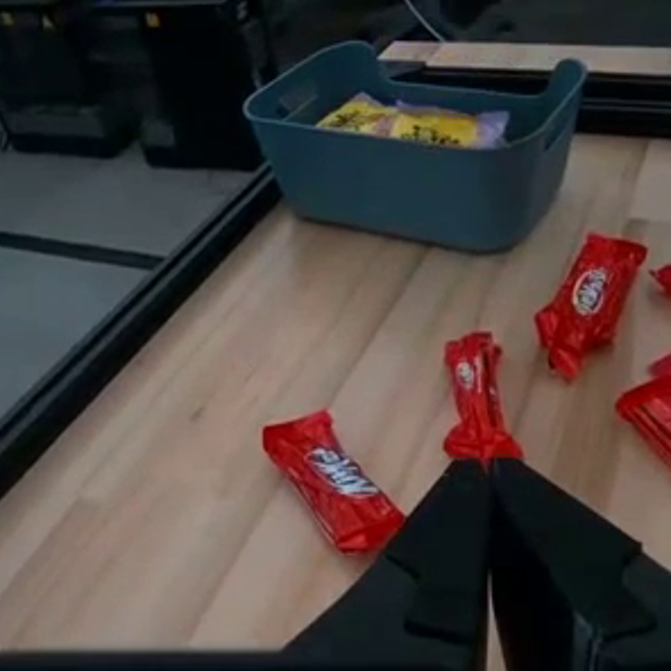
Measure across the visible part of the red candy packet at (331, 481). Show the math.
Actual size ~ 2.8 cm
Edges: (304, 501), (355, 464)
Size in the image = sqrt((355 - 304)**2 + (501 - 464)**2) = 63 px
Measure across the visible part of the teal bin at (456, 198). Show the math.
Actual size ~ 19.9 cm
Edges: (254, 133), (566, 159)
Size in the image = sqrt((566 - 254)**2 + (159 - 133)**2) = 313 px
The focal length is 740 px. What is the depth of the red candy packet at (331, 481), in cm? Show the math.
Distance from the camera = focal length * actual size / size in the image = 740 * 2.8 / 63 = 32.9 cm
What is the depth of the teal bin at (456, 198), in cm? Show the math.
Distance from the camera = focal length * actual size / size in the image = 740 * 19.9 / 313 = 47.0 cm
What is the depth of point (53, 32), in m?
2.371
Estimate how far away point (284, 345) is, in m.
0.418
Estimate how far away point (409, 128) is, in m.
0.485
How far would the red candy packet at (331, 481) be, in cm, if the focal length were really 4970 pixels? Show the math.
Distance from the camera = focal length * actual size / size in the image = 4970 * 2.8 / 63 = 220.9 cm
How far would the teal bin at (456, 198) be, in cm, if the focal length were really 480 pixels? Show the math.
Distance from the camera = focal length * actual size / size in the image = 480 * 19.9 / 313 = 30.5 cm
